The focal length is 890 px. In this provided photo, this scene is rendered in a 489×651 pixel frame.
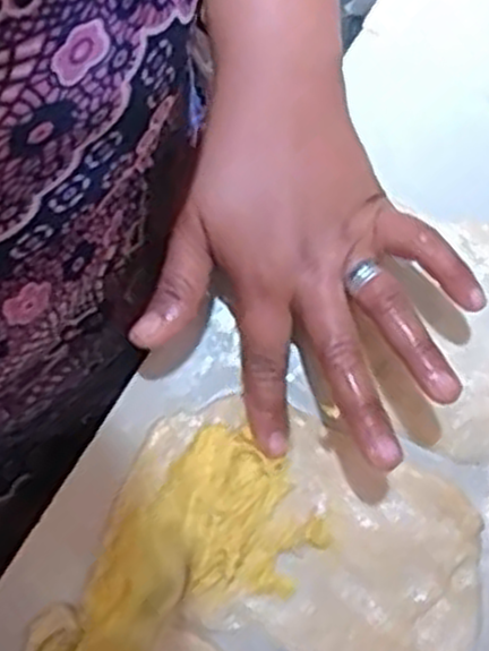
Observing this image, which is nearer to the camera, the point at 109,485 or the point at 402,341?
the point at 402,341

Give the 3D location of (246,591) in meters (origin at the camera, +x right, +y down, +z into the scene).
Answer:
(0.001, 0.113, 0.388)

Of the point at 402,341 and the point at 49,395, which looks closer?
the point at 402,341

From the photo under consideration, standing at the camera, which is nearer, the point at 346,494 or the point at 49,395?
the point at 346,494

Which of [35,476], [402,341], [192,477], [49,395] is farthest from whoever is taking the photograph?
[35,476]

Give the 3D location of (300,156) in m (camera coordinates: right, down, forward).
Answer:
(0.023, -0.070, 0.363)

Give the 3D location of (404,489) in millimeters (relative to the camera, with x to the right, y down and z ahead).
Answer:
(71, 72, 393)

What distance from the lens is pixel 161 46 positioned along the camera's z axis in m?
0.27

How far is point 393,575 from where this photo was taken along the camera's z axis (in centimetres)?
38.7

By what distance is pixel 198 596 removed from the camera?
0.39 meters

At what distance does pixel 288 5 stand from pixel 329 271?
0.368 feet

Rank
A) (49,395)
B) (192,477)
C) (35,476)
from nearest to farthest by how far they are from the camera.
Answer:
1. (192,477)
2. (49,395)
3. (35,476)

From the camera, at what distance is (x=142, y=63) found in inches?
10.57

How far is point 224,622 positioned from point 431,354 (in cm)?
14.6

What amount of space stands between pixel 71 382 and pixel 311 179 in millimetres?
168

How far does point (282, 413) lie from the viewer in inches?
15.27

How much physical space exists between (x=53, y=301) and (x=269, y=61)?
0.427ft

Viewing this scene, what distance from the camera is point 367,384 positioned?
0.35 metres

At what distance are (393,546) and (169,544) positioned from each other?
3.80 inches

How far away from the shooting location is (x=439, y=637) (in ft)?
1.24

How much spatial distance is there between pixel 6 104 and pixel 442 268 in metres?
0.19

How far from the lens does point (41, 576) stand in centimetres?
39.2

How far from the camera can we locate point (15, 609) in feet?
1.28
